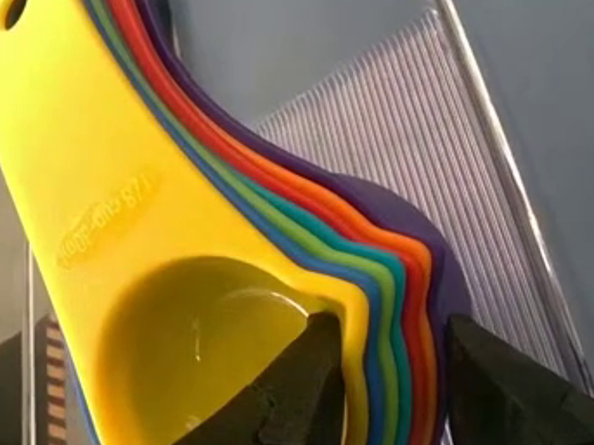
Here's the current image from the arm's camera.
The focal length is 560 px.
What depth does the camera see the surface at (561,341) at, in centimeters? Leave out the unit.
17.2
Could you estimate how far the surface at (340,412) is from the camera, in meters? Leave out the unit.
0.085
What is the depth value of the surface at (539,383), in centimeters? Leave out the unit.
7.2
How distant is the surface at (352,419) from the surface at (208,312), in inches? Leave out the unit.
1.5
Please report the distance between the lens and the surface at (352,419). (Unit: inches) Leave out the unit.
3.4
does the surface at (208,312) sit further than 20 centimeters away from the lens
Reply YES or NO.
NO
